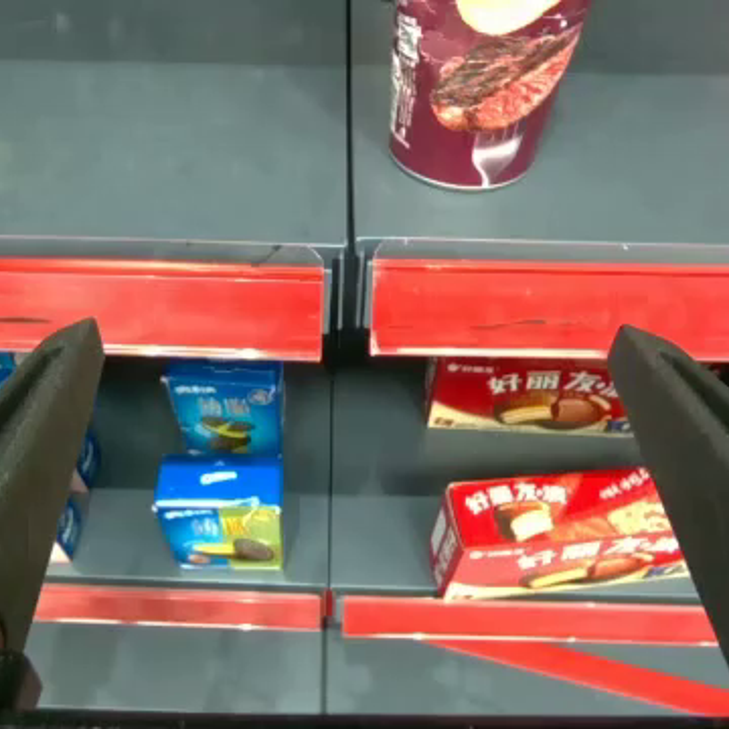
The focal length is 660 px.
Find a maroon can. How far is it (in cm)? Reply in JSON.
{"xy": [480, 49], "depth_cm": 23.3}
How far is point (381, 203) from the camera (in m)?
0.27
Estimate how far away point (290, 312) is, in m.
0.27
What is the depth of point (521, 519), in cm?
49.8
